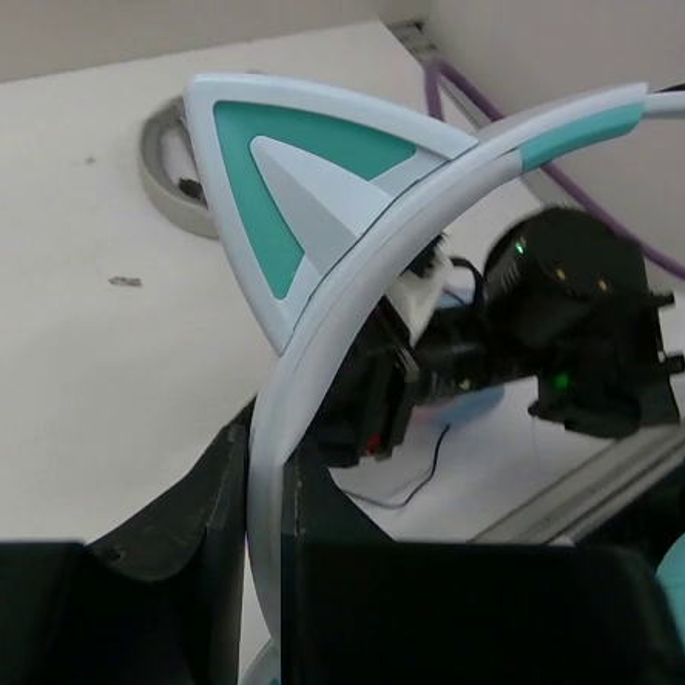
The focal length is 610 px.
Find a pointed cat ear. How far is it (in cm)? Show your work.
Location: (304, 162)
Endpoints: (196, 79), (362, 232)
Size in the image = sqrt((362 - 196)^2 + (232 - 79)^2) = 226 px
Real size: about 3.8 cm
Depth = focal length * real size / size in the image = 610 * 3.8 / 226 = 10.3 cm
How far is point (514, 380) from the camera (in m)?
0.371
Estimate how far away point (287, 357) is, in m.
0.115
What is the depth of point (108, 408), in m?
0.545
